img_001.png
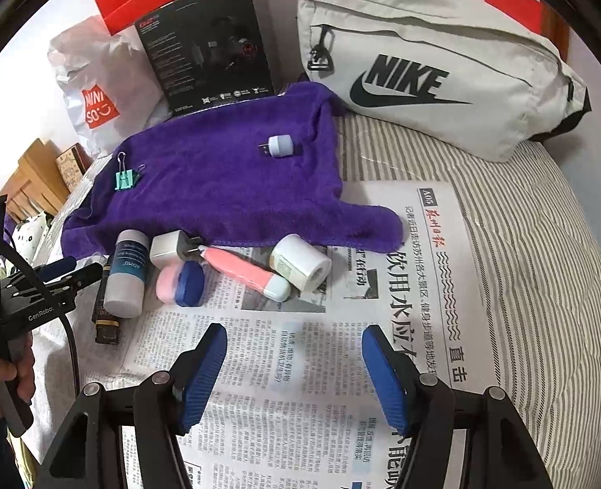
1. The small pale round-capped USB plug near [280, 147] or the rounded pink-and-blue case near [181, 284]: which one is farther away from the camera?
The farther one is the small pale round-capped USB plug.
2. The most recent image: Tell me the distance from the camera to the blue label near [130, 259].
Maybe 18.1 cm.
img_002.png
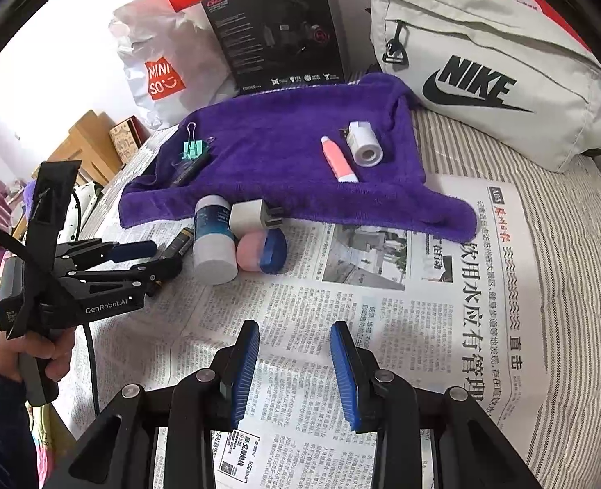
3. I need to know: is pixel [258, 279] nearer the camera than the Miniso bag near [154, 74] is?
Yes
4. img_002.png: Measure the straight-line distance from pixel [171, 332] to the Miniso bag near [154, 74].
Around 45.0 cm.
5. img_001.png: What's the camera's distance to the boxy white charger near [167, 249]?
Its depth is about 18.4 cm.
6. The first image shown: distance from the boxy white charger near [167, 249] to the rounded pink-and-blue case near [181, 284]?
I'd say 3.5 cm.
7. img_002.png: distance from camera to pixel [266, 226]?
Close to 20.8 cm.
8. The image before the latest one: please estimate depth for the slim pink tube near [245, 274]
I'd estimate 17.7 cm.
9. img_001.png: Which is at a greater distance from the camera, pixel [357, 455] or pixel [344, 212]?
Pixel [344, 212].
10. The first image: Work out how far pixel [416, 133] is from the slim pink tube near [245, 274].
It comes to 26.5 cm.
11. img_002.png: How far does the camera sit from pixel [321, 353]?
It's roughly 14.9 cm from the lens.
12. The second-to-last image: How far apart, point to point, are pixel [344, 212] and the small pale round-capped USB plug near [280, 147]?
It's about 12.2 cm.
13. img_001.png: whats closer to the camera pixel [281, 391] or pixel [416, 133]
Pixel [281, 391] is closest.
